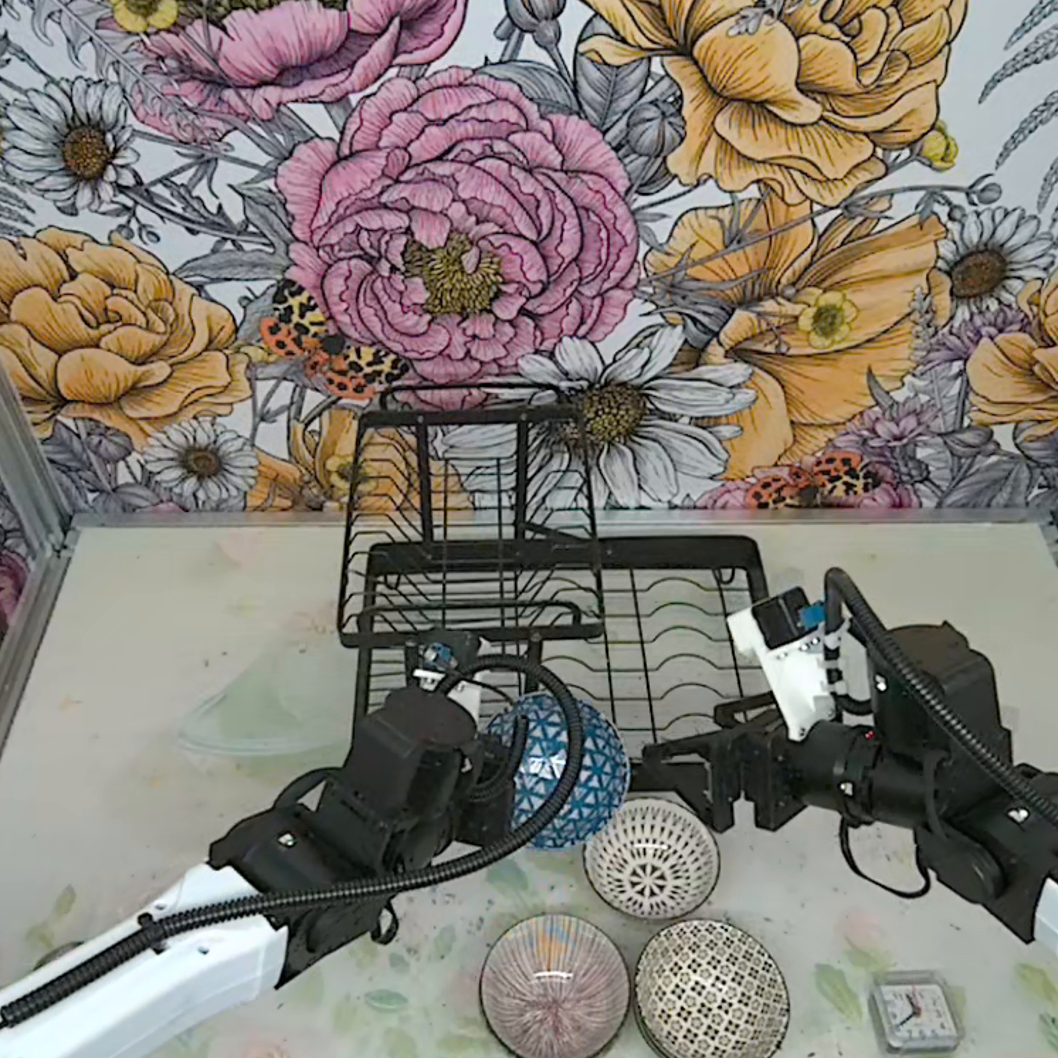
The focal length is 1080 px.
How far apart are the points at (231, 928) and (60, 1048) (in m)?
0.094
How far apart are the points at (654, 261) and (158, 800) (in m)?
0.697
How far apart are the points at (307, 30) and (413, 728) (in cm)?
61.6
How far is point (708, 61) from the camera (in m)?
0.896
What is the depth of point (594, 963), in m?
0.859
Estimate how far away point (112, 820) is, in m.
1.002
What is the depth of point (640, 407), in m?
1.163
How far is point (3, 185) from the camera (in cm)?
96.8
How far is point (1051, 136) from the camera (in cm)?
94.5
